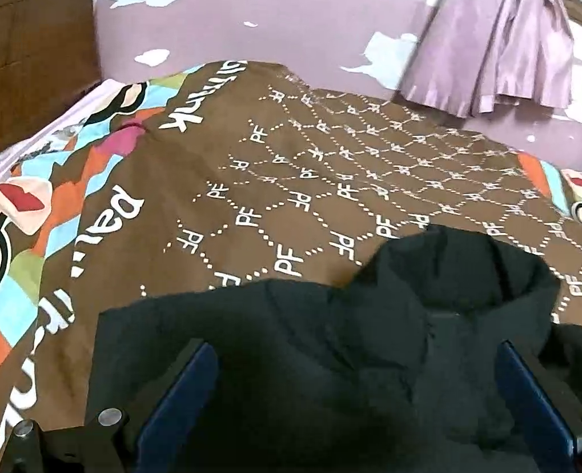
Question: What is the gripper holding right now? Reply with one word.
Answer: Nothing

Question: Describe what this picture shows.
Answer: A black garment lies spread out on brown patterned bedding, with the dark fingers of a gripper at the bottom of the view.

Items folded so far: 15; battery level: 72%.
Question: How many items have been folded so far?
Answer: 15 items have been folded so far.

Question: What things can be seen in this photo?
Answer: There is a black garment, a brown patterned cloth with a colourful border, a pale purple cloth, and dark gripper fingers.

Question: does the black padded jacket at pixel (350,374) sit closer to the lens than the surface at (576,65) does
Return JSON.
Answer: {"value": true}

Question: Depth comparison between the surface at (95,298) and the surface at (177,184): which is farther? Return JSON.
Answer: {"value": "surface at (177,184)"}

